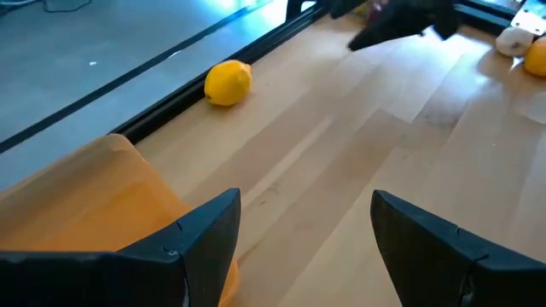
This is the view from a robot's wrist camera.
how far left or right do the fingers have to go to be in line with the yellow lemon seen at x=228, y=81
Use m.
Left 0.070 m.
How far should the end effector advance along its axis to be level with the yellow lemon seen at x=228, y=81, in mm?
Roughly 261 mm.
